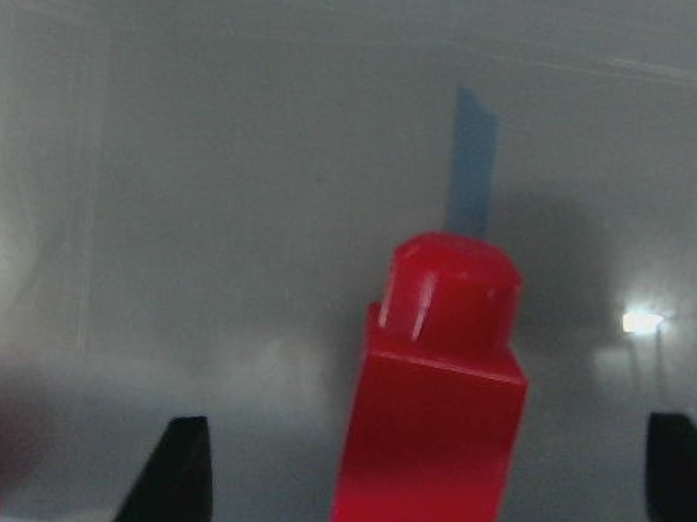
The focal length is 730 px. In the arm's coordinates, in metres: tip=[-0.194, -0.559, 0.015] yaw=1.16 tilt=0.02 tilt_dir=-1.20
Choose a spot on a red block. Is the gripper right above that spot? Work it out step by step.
Red block: pixel (439, 398)
Where the gripper would land: (431, 426)
Gap right in the image: about 0.000 m
Gap up in the image: about 0.017 m
Image right, in the arm's axes = (cos(yaw), sin(yaw)) = (cos(1.16), sin(1.16)) = (0.399, 0.917)
Image up, in the arm's axes = (-sin(yaw), cos(yaw)) = (-0.917, 0.399)
Move = gap right * image right + gap up * image up = 0.000 * (0.399, 0.917) + 0.017 * (-0.917, 0.399) = (-0.016, 0.007) m
New position = tip + move = (-0.194, -0.559) + (-0.016, 0.007) = (-0.210, -0.552) m
Distance to move = sqrt((-0.016)^2 + 0.007^2) = 0.017 m
Lined up (within 0.02 m)? 0.017 < 0.02, so yes
